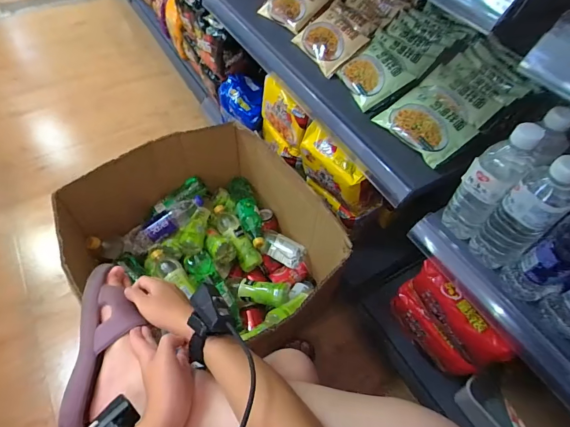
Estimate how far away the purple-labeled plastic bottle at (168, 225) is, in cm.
94.2
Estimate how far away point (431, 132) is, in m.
0.683
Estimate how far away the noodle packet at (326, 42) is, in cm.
84.5
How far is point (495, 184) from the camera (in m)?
0.492
